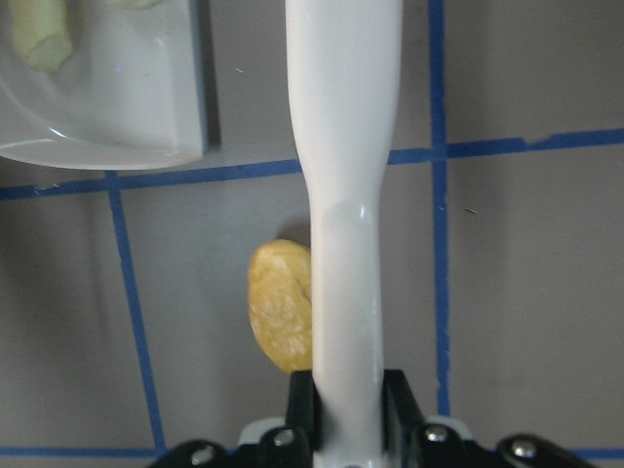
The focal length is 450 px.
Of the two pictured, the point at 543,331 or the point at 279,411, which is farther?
the point at 279,411

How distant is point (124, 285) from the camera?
1.174 feet

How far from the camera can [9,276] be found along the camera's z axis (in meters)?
0.369

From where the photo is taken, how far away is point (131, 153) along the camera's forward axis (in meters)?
0.327

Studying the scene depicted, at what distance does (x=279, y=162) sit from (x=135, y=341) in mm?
192

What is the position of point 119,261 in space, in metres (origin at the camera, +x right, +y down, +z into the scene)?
(-0.156, 0.024, 0.354)

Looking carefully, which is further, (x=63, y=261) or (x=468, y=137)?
(x=63, y=261)

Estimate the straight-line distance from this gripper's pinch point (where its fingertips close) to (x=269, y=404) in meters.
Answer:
0.229

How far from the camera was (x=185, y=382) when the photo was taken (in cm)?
37.2

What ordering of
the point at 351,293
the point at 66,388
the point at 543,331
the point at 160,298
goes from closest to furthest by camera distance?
the point at 351,293
the point at 543,331
the point at 160,298
the point at 66,388

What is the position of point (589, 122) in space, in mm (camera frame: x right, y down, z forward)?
(174, -70, 288)

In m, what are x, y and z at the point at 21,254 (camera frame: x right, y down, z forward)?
(-0.239, 0.019, 0.363)

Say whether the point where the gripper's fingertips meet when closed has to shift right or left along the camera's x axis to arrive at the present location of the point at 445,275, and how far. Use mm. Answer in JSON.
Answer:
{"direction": "right", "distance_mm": 80}

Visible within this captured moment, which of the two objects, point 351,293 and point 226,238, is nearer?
point 351,293

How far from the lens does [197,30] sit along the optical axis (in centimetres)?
30.4

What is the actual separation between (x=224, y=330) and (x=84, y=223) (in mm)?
137

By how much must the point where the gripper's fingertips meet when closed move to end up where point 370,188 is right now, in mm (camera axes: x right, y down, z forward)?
(8, -75, 2)

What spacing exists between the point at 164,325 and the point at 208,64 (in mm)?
203

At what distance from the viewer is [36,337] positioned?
0.380 m

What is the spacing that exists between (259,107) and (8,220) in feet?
0.739

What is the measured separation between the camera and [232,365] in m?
0.363

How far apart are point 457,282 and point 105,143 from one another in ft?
0.905

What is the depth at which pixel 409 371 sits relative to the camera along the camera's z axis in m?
0.345

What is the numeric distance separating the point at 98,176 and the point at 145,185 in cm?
3.7

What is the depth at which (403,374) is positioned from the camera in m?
0.153

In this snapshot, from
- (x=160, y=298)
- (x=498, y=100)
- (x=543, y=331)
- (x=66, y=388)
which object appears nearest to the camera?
(x=498, y=100)

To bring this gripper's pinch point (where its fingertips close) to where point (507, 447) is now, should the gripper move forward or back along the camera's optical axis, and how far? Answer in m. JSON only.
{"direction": "back", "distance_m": 0.054}
